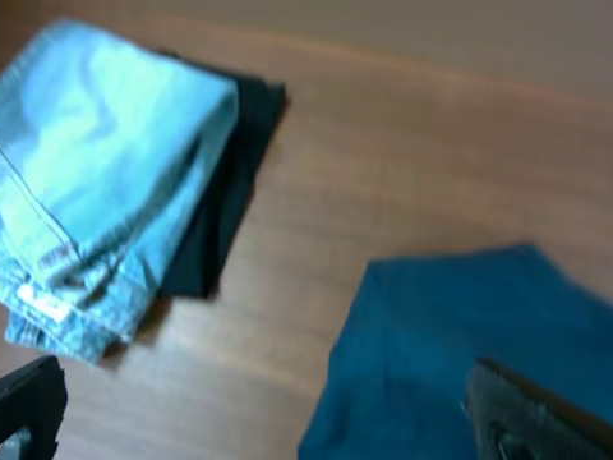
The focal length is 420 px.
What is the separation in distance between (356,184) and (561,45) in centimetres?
23.9

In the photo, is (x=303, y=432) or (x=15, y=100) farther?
(x=15, y=100)

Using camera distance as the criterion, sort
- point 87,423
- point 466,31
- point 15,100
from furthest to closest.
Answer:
point 466,31 → point 15,100 → point 87,423

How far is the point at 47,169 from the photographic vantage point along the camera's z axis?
357 millimetres

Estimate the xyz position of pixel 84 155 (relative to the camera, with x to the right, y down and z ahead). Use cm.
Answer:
(-20.3, -6.8, 36.1)

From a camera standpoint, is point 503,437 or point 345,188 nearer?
point 503,437

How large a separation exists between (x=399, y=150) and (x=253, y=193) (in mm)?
158

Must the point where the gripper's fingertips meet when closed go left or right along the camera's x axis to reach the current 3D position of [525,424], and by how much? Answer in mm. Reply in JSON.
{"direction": "right", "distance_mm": 49}

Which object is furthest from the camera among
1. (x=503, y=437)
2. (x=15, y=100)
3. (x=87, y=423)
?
(x=15, y=100)

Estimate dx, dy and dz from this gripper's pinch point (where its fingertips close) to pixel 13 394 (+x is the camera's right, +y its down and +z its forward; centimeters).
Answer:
(-4.4, -0.4, -2.4)

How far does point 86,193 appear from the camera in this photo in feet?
1.137

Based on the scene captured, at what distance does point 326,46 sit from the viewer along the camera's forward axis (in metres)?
0.491

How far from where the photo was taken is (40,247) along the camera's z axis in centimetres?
32.9

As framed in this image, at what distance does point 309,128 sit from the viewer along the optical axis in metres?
0.452

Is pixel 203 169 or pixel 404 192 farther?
pixel 404 192

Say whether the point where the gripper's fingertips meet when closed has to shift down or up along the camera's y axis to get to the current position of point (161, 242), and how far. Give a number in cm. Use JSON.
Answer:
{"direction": "up", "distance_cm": 2.3}

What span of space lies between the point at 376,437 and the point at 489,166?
281 mm

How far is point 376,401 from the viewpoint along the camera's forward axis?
34.0 cm

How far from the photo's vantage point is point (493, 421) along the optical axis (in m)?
0.088

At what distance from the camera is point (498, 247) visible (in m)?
0.403

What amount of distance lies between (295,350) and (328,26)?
37.4 centimetres

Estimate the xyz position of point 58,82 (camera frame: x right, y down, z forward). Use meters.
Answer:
(-0.237, -0.141, 0.373)

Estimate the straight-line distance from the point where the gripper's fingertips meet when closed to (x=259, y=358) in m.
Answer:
0.284

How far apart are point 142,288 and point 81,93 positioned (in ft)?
0.633

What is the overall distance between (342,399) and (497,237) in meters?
0.209

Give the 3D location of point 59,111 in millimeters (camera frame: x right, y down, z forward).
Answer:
(-234, -112, 371)

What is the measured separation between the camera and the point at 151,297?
1.174 ft
